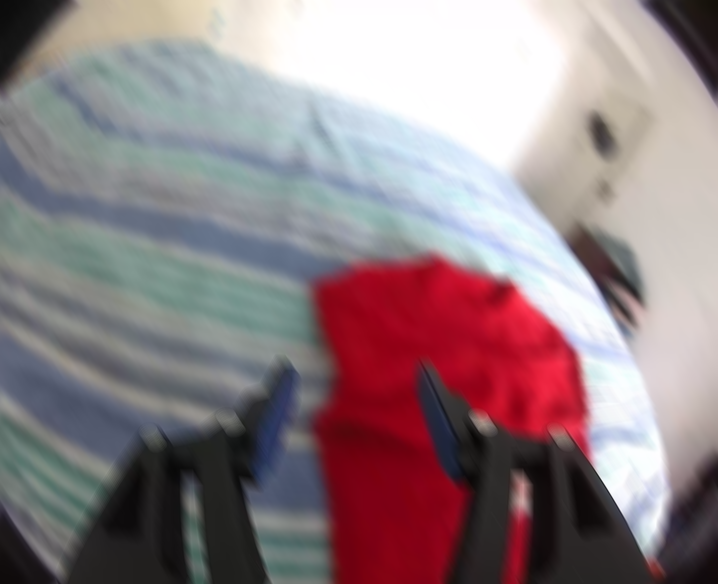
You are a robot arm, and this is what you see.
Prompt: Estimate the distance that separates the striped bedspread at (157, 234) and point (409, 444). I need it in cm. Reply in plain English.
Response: It's about 30.6 centimeters.

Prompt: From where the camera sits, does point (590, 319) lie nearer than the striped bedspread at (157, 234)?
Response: no

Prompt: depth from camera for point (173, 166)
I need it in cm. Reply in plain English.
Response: It's roughly 29.7 centimeters from the lens.

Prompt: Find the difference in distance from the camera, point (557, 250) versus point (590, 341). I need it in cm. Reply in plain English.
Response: The gap is 31.2 centimeters.

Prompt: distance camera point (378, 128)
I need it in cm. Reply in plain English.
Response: Roughly 80.7 centimeters from the viewpoint.

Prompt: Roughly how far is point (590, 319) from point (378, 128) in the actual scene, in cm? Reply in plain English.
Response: I get 86.6 centimeters.

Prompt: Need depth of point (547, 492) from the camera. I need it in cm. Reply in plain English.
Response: Around 4.8 centimeters.

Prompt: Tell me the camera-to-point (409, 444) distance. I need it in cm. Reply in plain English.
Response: Around 18.9 centimeters.

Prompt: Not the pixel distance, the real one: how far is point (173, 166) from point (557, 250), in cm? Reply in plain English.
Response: Approximately 105.4 centimeters.

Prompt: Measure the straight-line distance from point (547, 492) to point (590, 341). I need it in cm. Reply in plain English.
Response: 61.5 centimeters or so.

